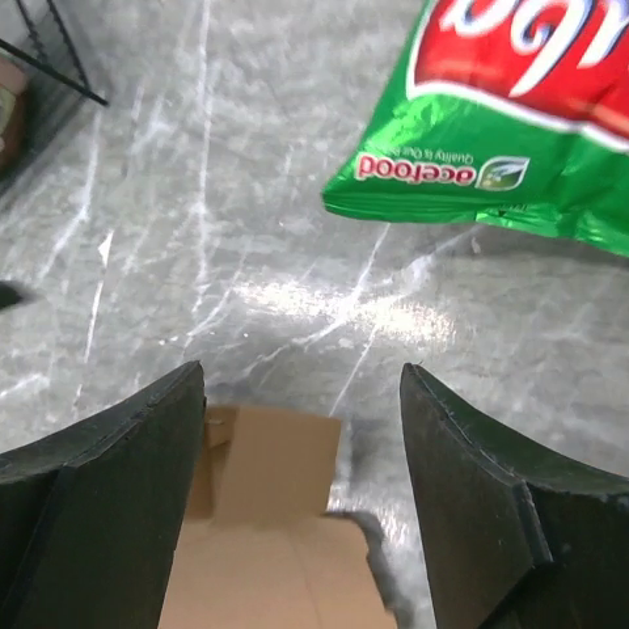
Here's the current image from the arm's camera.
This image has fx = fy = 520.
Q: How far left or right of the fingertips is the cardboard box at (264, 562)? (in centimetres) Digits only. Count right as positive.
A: -2.6
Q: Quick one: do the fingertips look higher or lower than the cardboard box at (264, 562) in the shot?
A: higher
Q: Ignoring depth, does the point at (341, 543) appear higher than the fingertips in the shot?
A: no
